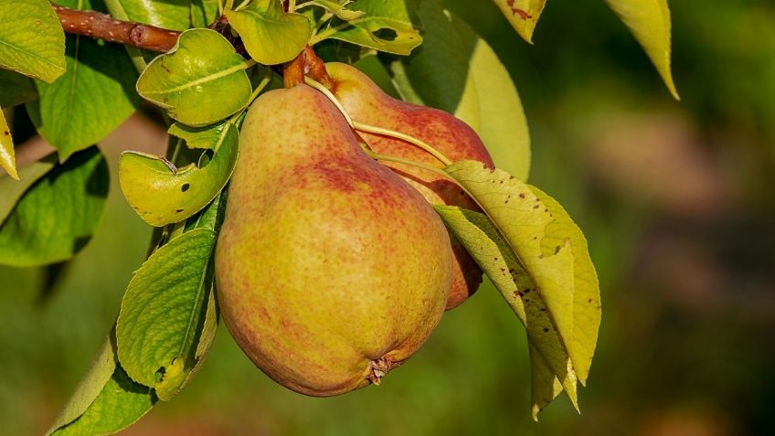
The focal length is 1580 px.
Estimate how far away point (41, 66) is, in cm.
51.4
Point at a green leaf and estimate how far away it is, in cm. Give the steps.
Location: (516, 289)
Edges: (467, 161), (577, 406)
Apparent size = sqrt((577 - 467)^2 + (406 - 161)^2) = 269 px
Real size ≈ 9.0 cm
Distance from the camera = focal length * real size / apparent size = 1580 * 9.0 / 269 = 52.9 cm
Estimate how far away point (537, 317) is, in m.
0.54
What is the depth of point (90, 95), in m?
0.62
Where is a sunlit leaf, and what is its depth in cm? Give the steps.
Location: (172, 309)
Edges: (148, 384), (219, 197)
Apparent size = sqrt((219 - 148)^2 + (384 - 197)^2) = 200 px
Real size ≈ 6.7 cm
Distance from the camera = focal length * real size / apparent size = 1580 * 6.7 / 200 = 52.9 cm
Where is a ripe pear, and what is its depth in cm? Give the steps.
Location: (325, 251)
Edges: (279, 90), (361, 386)
Apparent size = sqrt((361 - 279)^2 + (386 - 90)^2) = 307 px
Real size ≈ 9.7 cm
Distance from the camera = focal length * real size / apparent size = 1580 * 9.7 / 307 = 49.9 cm
